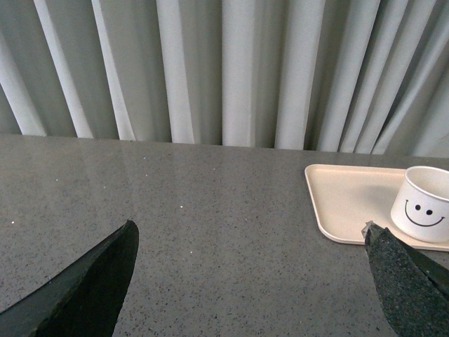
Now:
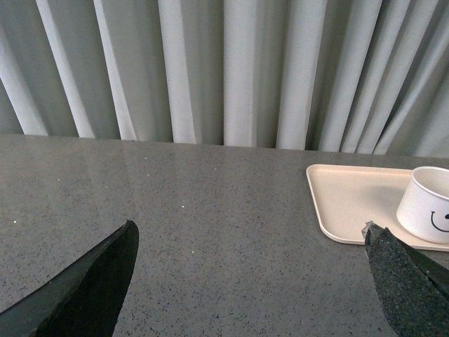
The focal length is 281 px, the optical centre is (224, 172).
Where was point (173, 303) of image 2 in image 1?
[171, 304]
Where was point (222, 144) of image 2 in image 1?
[220, 144]
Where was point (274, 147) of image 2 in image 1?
[273, 147]
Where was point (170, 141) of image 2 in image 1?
[169, 141]
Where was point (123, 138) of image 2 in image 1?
[121, 138]
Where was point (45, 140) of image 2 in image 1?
[44, 141]
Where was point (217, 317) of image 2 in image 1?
[215, 317]
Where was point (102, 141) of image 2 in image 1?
[101, 141]
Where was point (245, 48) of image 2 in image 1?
[244, 48]
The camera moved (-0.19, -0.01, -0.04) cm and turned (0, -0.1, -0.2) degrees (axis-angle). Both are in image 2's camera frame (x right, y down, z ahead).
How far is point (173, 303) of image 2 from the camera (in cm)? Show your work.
In image 1: (171, 304)
Lens distortion: small
Without the rotation = (171, 304) rotated by (0, 0.1, 0.2) degrees = (171, 304)
Parallax in x = 171 - 173 = -2 px, too small to triangulate
Depth ~ 33.0 cm
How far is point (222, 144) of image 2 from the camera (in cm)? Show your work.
In image 1: (220, 144)
Lens distortion: small
Without the rotation = (220, 144) rotated by (0, 0.1, 0.2) degrees = (221, 144)
Parallax in x = 221 - 222 = -1 px, too small to triangulate
Depth ~ 74.0 cm
